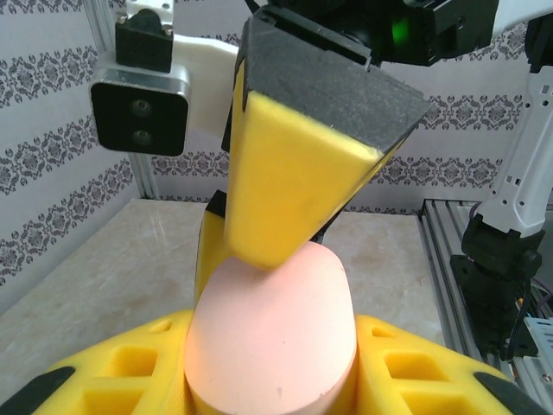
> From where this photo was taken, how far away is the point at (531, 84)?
~370 mm
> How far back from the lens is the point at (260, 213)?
~80 mm
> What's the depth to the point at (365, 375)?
~65 mm
